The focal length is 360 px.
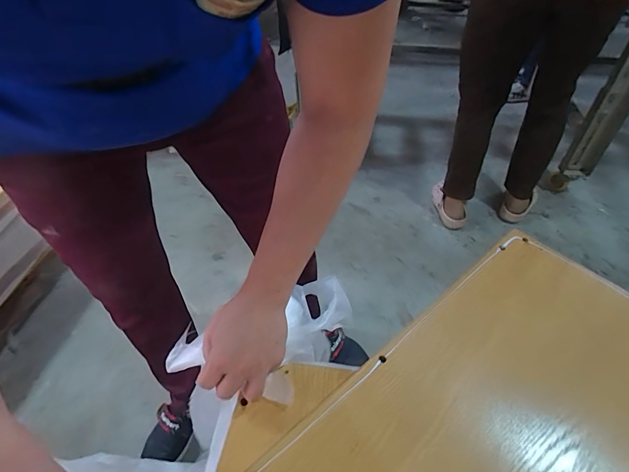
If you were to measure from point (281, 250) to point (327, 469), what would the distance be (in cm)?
22.0

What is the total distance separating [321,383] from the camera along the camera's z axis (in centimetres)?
43.1

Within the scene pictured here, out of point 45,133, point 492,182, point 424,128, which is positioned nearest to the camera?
point 45,133

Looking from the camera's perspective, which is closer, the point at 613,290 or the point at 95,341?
the point at 613,290

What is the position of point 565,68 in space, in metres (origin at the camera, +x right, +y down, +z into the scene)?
(0.668, -0.443, 0.949)

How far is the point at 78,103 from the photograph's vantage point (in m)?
0.361

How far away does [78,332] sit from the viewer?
1029 millimetres

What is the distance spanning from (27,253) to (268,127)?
872 mm

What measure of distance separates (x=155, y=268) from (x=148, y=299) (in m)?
0.056

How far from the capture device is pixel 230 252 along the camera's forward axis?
123.5 centimetres

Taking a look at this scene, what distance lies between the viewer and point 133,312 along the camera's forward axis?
628mm

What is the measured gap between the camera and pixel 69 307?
113.6cm

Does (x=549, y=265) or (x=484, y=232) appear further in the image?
(x=484, y=232)

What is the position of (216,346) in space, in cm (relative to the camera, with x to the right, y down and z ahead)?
(-10.2, 11.6, 37.7)

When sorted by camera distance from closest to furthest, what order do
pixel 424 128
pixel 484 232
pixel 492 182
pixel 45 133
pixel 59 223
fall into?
pixel 45 133
pixel 59 223
pixel 484 232
pixel 492 182
pixel 424 128

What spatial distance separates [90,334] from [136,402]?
25.6 centimetres

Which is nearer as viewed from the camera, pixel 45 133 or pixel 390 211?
pixel 45 133

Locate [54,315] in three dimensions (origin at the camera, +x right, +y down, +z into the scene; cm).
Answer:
(-77.5, 24.1, 111.0)

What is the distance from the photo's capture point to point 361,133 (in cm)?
33.0

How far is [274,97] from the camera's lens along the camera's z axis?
523 millimetres

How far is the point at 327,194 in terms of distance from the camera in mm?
357

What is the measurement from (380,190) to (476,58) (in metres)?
0.585

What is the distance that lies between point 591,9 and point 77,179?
105.9 centimetres
